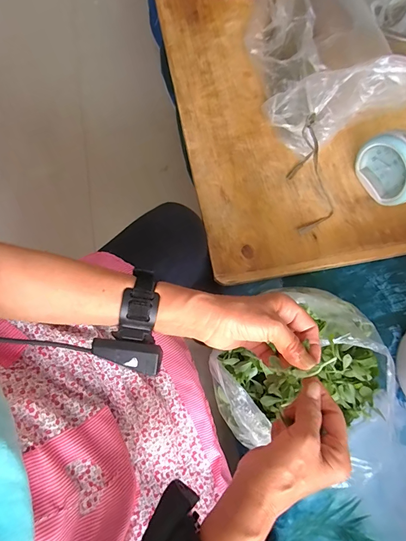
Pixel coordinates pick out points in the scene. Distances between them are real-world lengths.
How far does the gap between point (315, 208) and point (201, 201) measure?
0.645 ft

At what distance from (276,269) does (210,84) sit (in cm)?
38.7

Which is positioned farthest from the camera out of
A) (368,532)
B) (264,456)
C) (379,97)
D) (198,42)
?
(198,42)

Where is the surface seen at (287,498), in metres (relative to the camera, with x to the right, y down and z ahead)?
(0.071, 0.192, 0.283)

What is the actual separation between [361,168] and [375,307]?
0.789 ft

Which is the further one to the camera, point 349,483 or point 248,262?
point 248,262

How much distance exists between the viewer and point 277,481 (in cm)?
28.0

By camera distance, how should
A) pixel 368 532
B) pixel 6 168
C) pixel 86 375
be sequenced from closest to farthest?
pixel 86 375 < pixel 368 532 < pixel 6 168

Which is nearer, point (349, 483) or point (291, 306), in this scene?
point (291, 306)

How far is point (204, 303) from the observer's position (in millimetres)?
331

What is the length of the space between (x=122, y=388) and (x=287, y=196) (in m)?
0.416

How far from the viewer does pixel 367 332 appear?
489 mm

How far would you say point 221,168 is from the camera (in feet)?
2.011

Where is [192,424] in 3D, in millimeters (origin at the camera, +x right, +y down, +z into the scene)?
(-14, 211, 455)

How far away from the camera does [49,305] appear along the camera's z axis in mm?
305

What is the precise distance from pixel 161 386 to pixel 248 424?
12.5cm

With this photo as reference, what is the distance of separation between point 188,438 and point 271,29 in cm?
74.6

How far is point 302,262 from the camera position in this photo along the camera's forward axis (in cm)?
56.5

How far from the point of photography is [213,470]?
0.446 meters

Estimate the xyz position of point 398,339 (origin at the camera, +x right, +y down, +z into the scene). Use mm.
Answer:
(317, 114, 565)

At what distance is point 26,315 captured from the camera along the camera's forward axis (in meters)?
0.313

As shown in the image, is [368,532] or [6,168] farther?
[6,168]

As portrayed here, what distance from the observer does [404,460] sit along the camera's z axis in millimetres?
514
